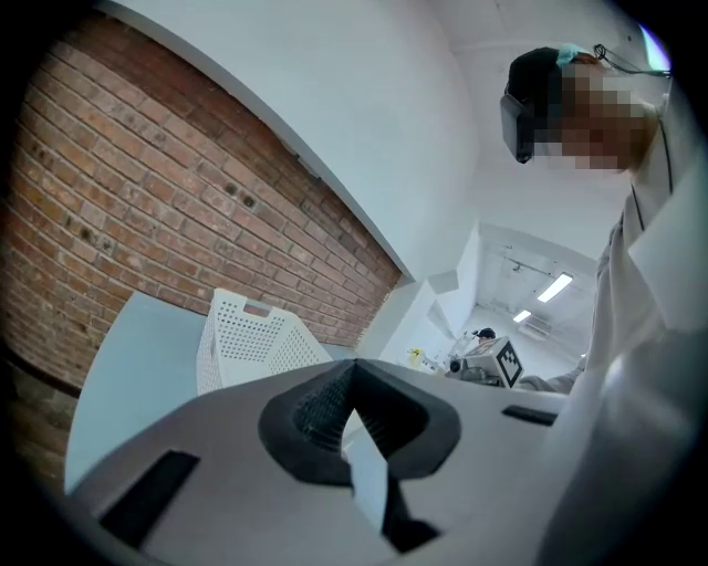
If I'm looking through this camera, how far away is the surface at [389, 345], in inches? 45 inches
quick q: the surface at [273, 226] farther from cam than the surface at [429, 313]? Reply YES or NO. NO
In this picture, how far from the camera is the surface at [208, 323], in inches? 11 inches
